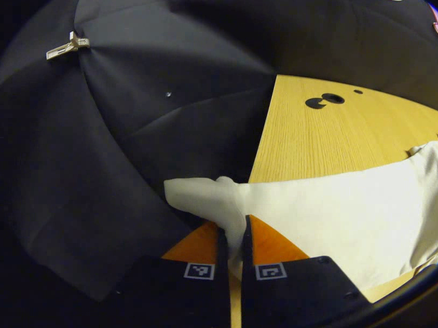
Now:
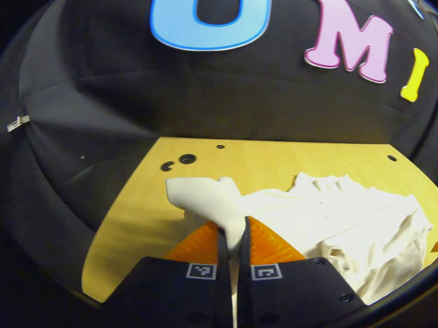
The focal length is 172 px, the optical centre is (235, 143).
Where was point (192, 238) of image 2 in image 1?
on the gripper
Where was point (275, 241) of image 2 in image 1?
on the gripper
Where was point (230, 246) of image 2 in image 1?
on the gripper
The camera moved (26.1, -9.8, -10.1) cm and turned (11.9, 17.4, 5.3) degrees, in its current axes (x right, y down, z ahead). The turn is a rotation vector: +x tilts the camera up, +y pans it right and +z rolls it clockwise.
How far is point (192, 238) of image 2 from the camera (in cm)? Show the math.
Same point in image 1: it moves with the camera, so can't triangulate
Depth by eye ≈ 10.0 cm
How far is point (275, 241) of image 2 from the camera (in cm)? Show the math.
Same point in image 1: it moves with the camera, so can't triangulate
Depth by eye ≈ 9.6 cm
